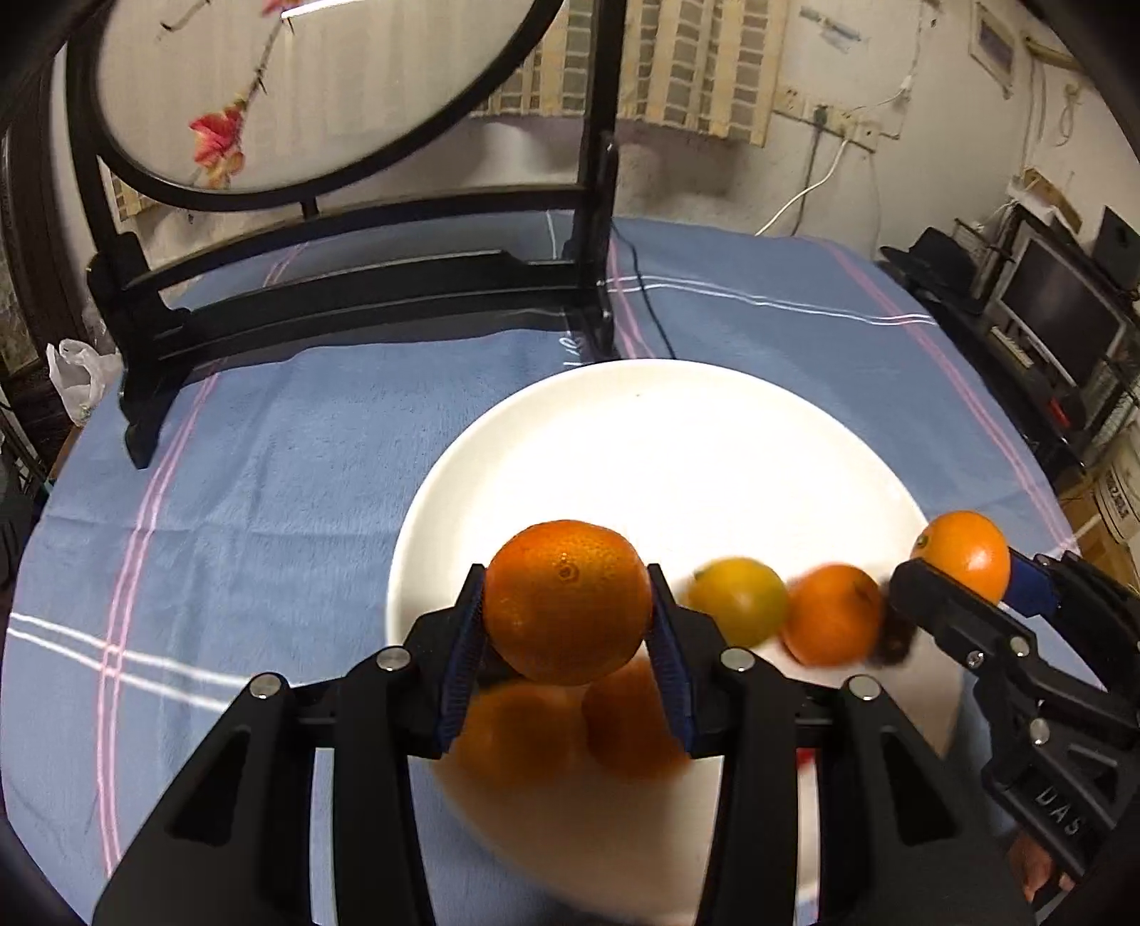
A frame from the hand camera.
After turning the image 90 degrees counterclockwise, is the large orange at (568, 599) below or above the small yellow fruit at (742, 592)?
below
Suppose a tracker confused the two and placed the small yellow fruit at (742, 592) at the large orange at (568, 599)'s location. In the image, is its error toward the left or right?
left
